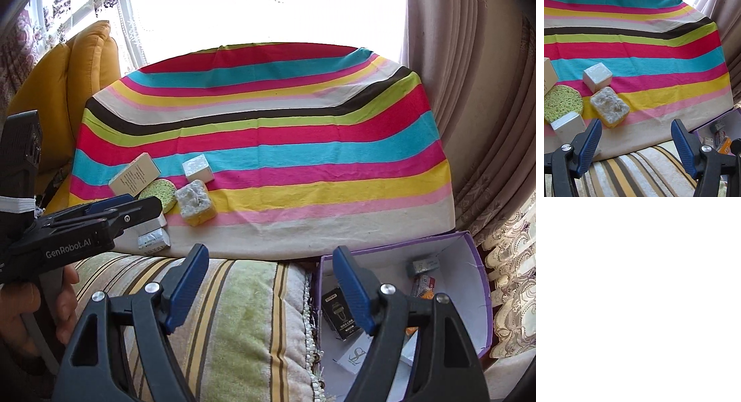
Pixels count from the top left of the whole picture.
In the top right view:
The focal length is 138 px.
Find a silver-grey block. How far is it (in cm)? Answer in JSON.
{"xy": [569, 125], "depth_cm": 16.2}
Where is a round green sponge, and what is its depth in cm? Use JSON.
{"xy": [562, 103], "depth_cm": 20.8}
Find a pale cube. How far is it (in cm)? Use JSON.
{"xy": [598, 76], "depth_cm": 24.5}
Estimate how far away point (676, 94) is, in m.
0.34
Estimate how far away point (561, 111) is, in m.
0.20
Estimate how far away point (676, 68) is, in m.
0.41
